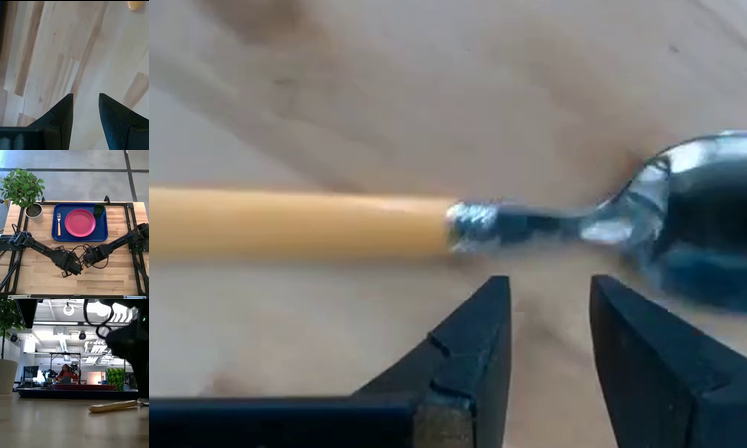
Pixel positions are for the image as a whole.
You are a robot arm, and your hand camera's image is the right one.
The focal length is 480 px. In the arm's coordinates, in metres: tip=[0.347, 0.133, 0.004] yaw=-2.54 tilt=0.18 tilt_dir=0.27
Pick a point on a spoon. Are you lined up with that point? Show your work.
Spoon: pixel (544, 226)
Spot straight below the gripper: (560, 273)
Gap right in the picture ≈ -0.005 m
Gap up in the picture ≈ 0.013 m
Picture right, in the arm's axes = (cos(yaw), sin(yaw)) = (cos(-2.54), sin(-2.54)) = (-0.824, -0.566)
Picture up, in the arm's axes = (-sin(yaw), cos(yaw)) = (0.566, -0.824)
Move = gap right × picture right + gap up × picture up = -0.005 × (-0.824, -0.566) + 0.013 × (0.566, -0.824) = (0.011, -0.008) m
New position = tip + move = (0.347, 0.133) + (0.011, -0.008) = (0.358, 0.125) m
Distance to move = √(0.011² + (-0.008)²) = 0.014 m
Lined up (within 0.02 m)? 0.014 < 0.02, so yes
